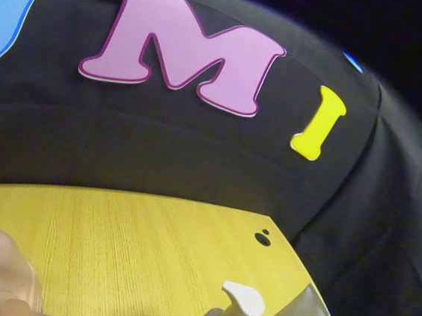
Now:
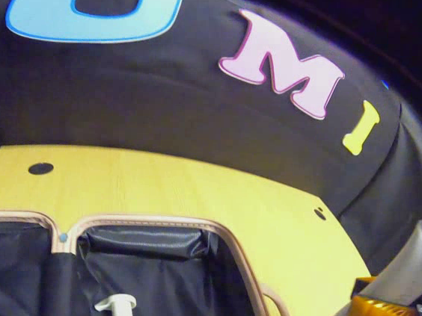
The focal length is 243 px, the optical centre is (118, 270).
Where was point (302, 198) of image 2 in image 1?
[240, 220]
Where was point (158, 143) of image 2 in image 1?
[44, 175]
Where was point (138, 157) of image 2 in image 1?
[27, 192]
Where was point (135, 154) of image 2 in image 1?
[25, 189]
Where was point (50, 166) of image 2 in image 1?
out of view
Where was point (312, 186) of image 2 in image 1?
[257, 204]
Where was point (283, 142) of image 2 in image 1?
[201, 153]
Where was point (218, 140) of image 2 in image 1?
[113, 163]
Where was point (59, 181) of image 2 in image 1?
out of view
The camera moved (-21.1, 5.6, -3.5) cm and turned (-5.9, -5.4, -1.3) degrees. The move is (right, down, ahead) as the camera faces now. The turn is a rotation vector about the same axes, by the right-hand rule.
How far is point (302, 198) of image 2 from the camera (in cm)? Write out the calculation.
Match in image 1: (240, 220)
Lens distortion: too large to triangulate
Depth ~ 61.4 cm
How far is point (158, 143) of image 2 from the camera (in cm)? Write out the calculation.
Match in image 1: (44, 175)
Lens distortion: too large to triangulate
Depth ~ 50.8 cm
